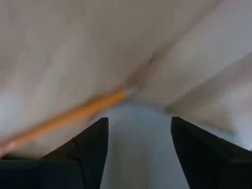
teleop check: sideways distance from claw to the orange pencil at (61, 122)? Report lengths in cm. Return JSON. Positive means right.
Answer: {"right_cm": -6.6}
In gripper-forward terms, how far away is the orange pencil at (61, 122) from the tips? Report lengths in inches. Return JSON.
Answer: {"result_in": 1.4}
